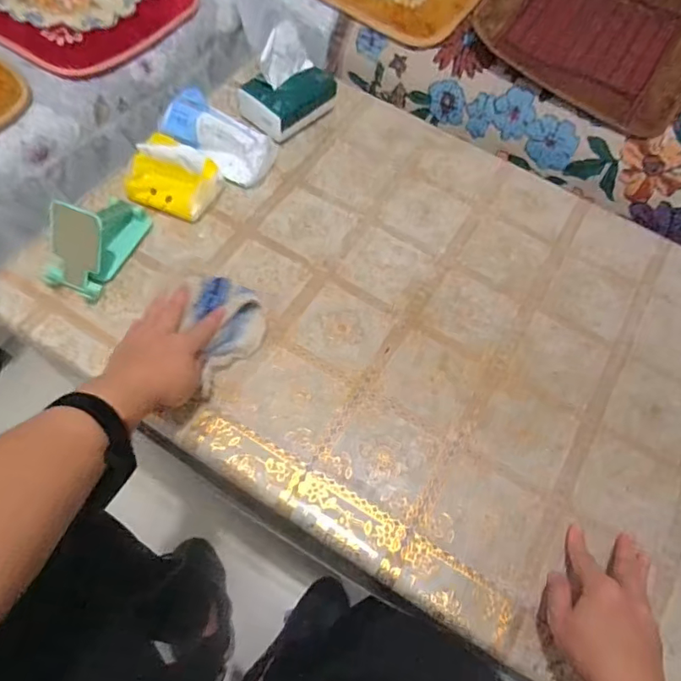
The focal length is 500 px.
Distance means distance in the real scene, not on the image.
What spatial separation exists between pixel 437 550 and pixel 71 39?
3.513 ft

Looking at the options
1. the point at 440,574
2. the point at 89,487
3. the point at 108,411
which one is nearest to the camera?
the point at 89,487

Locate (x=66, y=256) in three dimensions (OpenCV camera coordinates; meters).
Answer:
(-0.314, -0.095, 0.581)

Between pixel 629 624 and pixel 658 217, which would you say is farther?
pixel 658 217

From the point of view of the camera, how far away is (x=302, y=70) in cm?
72.9

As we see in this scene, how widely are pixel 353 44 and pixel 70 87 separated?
0.56 meters

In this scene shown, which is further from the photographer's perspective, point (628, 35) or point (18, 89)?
point (628, 35)

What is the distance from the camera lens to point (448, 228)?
68.0 centimetres

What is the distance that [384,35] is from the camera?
1.06 meters

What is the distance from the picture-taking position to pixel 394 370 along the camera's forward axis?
57.9 centimetres

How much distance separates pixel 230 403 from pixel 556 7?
3.465 feet

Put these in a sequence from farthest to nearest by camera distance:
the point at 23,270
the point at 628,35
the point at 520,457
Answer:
the point at 628,35
the point at 23,270
the point at 520,457

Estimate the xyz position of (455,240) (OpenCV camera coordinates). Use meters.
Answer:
(0.154, -0.131, 0.672)

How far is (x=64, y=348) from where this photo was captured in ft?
1.87

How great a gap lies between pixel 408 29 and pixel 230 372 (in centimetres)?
86.5

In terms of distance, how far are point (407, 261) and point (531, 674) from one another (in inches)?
18.52

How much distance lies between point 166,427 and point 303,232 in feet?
1.00

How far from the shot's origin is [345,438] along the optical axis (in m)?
0.54

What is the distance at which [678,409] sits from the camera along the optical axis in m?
0.57

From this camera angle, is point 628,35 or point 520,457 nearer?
point 520,457

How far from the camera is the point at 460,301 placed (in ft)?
2.08

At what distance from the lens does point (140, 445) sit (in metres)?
1.00

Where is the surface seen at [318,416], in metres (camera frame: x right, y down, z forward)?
(-0.024, 0.085, 0.548)
